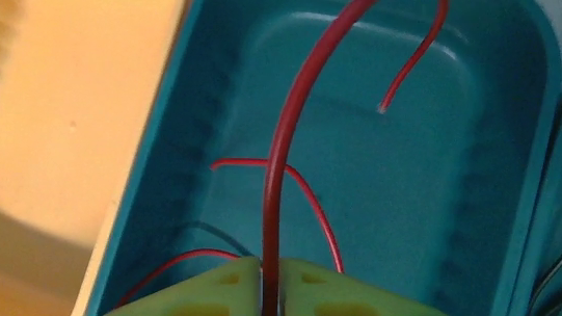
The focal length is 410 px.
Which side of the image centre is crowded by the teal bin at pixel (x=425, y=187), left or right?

right

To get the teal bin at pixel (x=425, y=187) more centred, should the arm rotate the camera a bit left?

no

